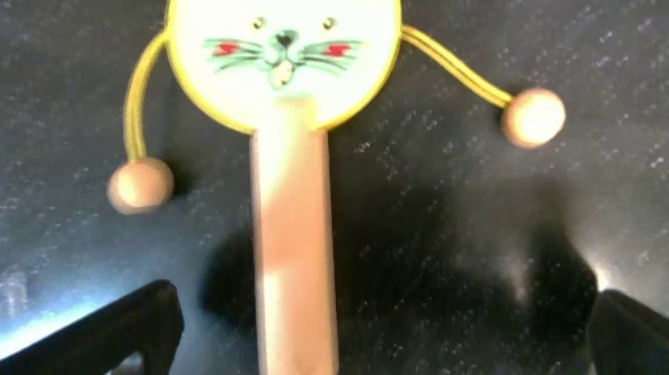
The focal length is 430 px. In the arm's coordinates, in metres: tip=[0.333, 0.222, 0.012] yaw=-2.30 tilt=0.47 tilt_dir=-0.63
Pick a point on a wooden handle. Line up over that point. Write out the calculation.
Wooden handle: at (293, 276)
Where the gripper would land: (386, 288)
Offset right in the image ≈ -0.016 m
Offset up in the image ≈ 0.010 m
Image right, in the arm's axes = (cos(yaw), sin(yaw)) = (cos(-2.30), sin(-2.30)) = (-0.666, -0.746)
Image up, in the arm's axes = (-sin(yaw), cos(yaw)) = (0.746, -0.666)
Move = offset right · image right + offset up · image up = -0.016 · (-0.666, -0.746) + 0.010 · (0.746, -0.666) = (0.018, 0.005) m
Goal = tip + move = (0.333, 0.222) + (0.018, 0.005) = (0.351, 0.227) m
Distance to move = √(0.018² + 0.005²) = 0.019 m
Already lined up (within 0.02 m)? 0.019 < 0.02, so yes
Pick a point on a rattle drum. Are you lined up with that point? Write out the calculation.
Rattle drum: at (282, 39)
Where the gripper would land: (386, 288)
Offset right in the image ≈ -0.020 m
Offset up in the image ≈ 0.054 m
Image right, in the arm's axes = (cos(yaw), sin(yaw)) = (cos(-2.30), sin(-2.30)) = (-0.666, -0.746)
Image up, in the arm's axes = (-sin(yaw), cos(yaw)) = (0.746, -0.666)
Move = offset right · image right + offset up · image up = -0.020 · (-0.666, -0.746) + 0.054 · (0.746, -0.666) = (0.054, -0.021) m
Goal = tip + move = (0.333, 0.222) + (0.054, -0.021) = (0.387, 0.201) m
Distance to move = √(0.054² + (-0.021)²) = 0.058 m
Lined up (within 0.02 m)? 0.058 ≥ 0.02, so no
